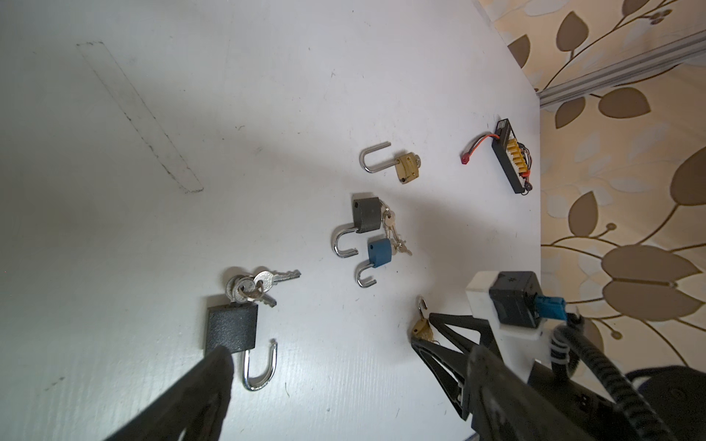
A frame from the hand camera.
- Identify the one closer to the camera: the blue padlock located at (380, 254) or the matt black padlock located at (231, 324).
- The matt black padlock
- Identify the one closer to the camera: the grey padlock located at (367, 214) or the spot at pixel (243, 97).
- The spot at pixel (243, 97)
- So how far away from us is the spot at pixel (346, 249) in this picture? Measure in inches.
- 9.5 in
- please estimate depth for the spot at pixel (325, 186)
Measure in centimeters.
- 22.9 cm
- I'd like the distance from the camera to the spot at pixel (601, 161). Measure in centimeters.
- 62.3 cm
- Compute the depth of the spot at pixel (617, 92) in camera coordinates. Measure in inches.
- 24.5 in
